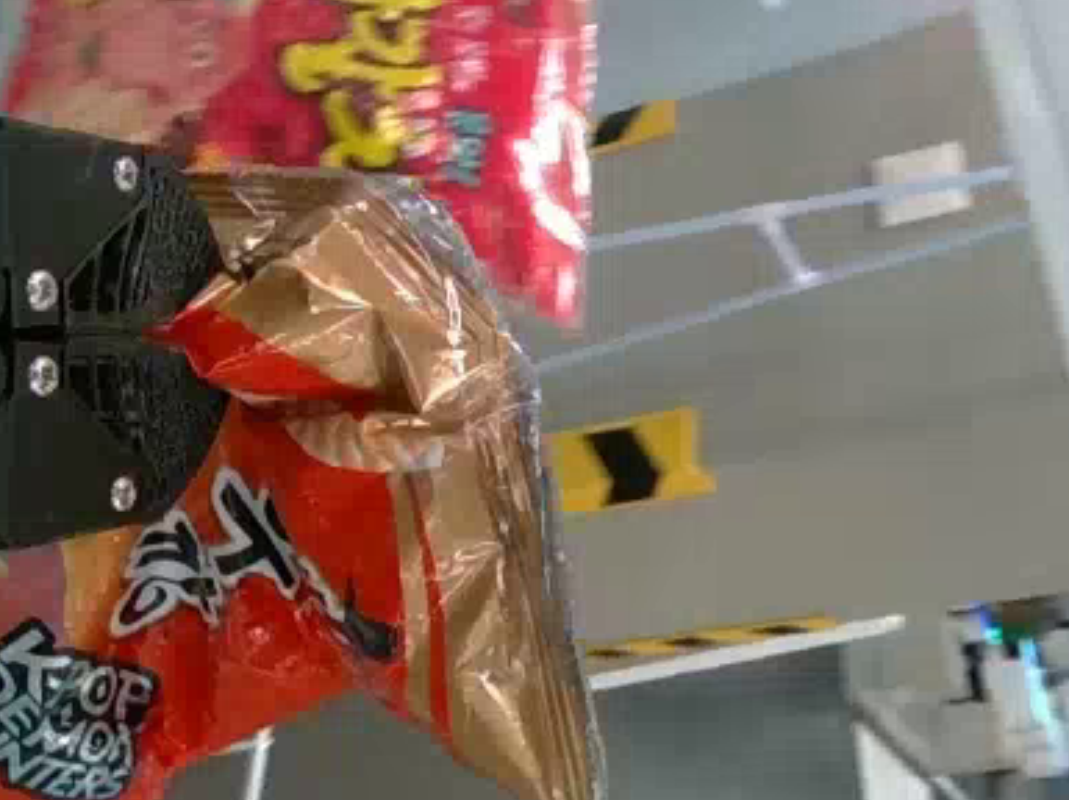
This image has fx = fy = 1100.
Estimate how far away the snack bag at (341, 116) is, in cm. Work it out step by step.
Real size ≈ 21.3 cm
Endpoints: (6, 95), (588, 132)
Apparent size = √((588 - 6)² + (132 - 95)²) = 583 px
Depth = focal length · real size / apparent size = 1100 · 21.3 / 583 = 40.2 cm
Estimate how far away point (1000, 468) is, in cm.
150.1
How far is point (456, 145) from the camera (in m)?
0.381
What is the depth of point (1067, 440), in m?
1.449
